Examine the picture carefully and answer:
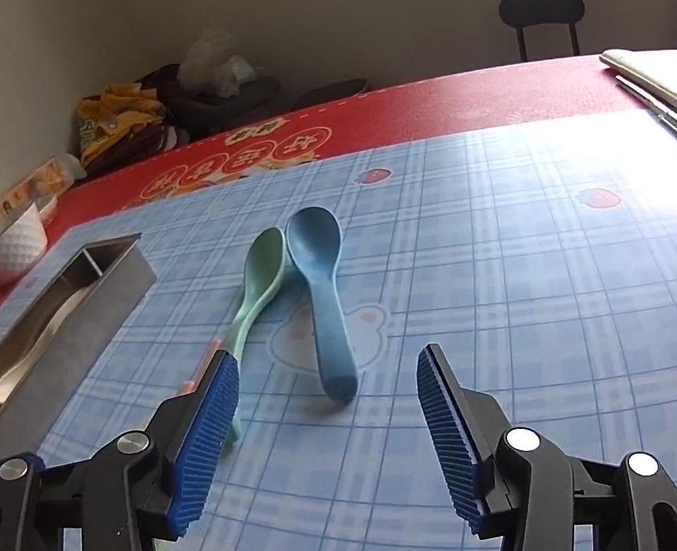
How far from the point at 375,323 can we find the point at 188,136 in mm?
987

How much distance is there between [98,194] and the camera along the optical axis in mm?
647

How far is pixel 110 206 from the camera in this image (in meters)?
0.557

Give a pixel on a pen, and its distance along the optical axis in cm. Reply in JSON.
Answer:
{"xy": [658, 108], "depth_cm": 26.7}

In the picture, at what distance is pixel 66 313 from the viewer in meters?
0.302

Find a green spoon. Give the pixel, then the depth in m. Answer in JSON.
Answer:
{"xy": [260, 277], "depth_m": 0.258}

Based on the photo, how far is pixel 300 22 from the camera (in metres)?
1.098

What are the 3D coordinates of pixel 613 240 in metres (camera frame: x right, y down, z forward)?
(0.150, -0.017, 0.195)

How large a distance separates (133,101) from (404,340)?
1078 mm

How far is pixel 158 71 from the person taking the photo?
3.576 feet

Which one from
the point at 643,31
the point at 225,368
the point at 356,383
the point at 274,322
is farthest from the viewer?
the point at 643,31

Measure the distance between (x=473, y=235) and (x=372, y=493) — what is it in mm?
156

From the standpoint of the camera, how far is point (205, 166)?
52.4 centimetres

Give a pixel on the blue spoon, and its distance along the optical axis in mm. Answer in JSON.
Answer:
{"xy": [321, 277], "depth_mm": 233}

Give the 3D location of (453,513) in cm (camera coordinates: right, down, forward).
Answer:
(4.1, 8.3, 12.8)

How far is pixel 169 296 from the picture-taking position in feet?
0.986

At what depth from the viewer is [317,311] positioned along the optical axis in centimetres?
20.6

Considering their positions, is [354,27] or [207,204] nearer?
[207,204]

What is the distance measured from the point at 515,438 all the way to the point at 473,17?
1.230 metres

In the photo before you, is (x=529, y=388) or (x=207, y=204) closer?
(x=529, y=388)
